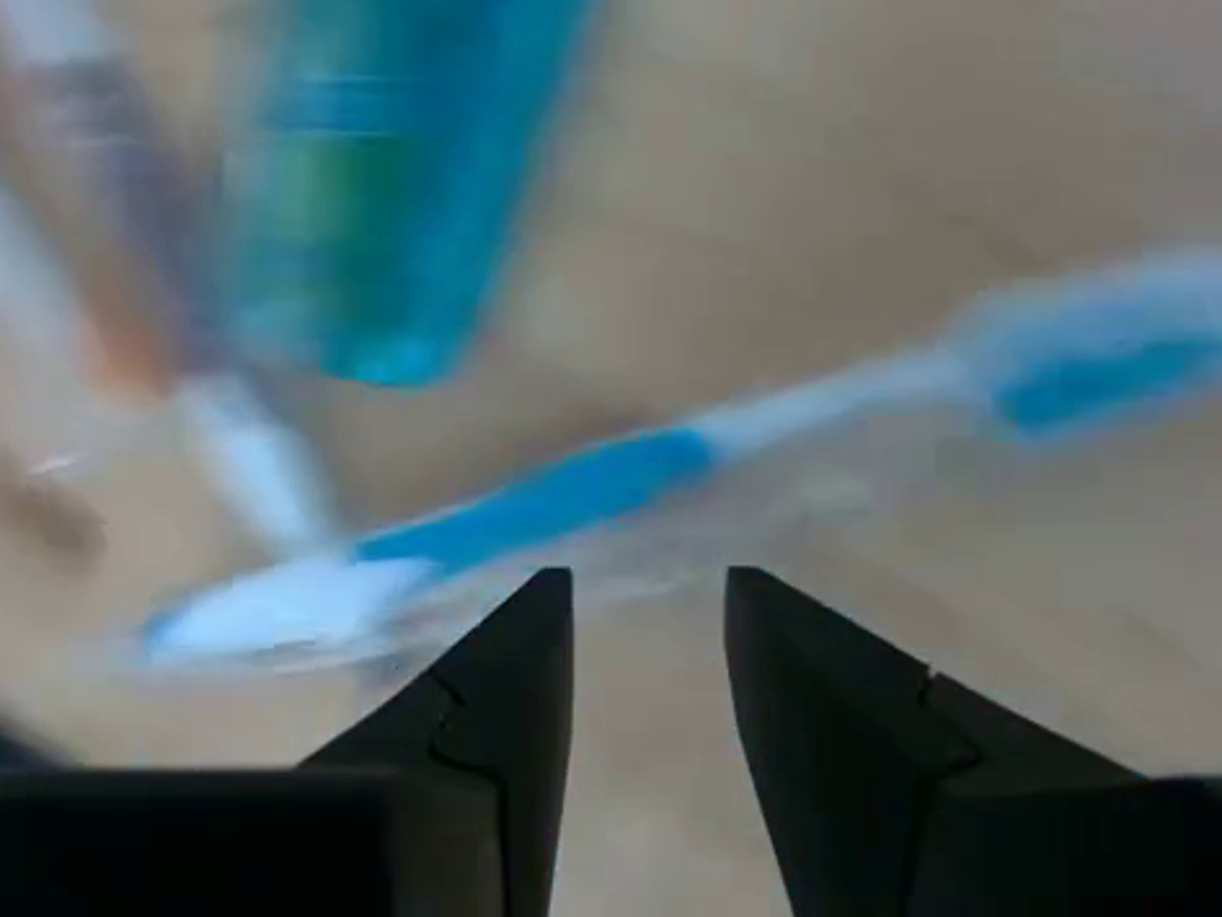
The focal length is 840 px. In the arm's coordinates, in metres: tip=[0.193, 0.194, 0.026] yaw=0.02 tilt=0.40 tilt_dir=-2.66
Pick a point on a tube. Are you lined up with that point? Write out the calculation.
Tube: at (396, 197)
Going straight down, the gripper lands at: (696, 490)
Offset right in the image ~ -0.047 m
Offset up in the image ~ 0.041 m
Image right, in the arm's axes = (cos(yaw), sin(yaw)) = (cos(0.02), sin(0.02)) = (1.000, 0.020)
Image up, in the arm's axes = (-sin(yaw), cos(yaw)) = (-0.020, 1.000)
Move = offset right * image right + offset up * image up = -0.047 * (1.000, 0.020) + 0.041 * (-0.020, 1.000) = (-0.048, 0.040) m
Goal = tip + move = (0.193, 0.194) + (-0.048, 0.040) = (0.145, 0.234) m
Length of the move = sqrt((-0.048)**2 + 0.040**2) = 0.062 m
Lined up (within 0.02 m)? 0.062 >= 0.02, so no
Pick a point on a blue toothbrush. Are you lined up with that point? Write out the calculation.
Blue toothbrush: at (621, 479)
Going straight down, the gripper lands at: (696, 490)
Offset right in the image ~ -0.012 m
Offset up in the image ~ 0.000 m
Image right, in the arm's axes = (cos(yaw), sin(yaw)) = (cos(0.02), sin(0.02)) = (1.000, 0.020)
Image up, in the arm's axes = (-sin(yaw), cos(yaw)) = (-0.020, 1.000)
Move = offset right * image right + offset up * image up = -0.012 * (1.000, 0.020) + 0.000 * (-0.020, 1.000) = (-0.012, 0.000) m
Goal = tip + move = (0.193, 0.194) + (-0.012, 0.000) = (0.181, 0.194) m
Length of the move = sqrt((-0.012)**2 + 0.000**2) = 0.012 m
Lined up (within 0.02 m)? 0.012 < 0.02, so yes
